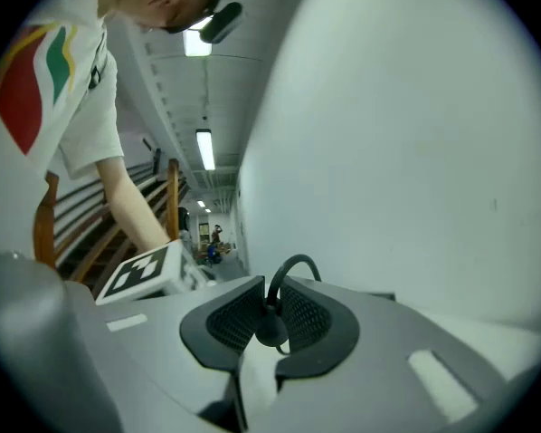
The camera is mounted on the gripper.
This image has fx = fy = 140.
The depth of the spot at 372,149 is 296 mm.
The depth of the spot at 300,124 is 582 mm.
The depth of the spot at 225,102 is 1400 mm.
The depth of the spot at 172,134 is 1581 mm.
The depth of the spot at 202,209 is 4362 mm.
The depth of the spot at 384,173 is 277 mm.
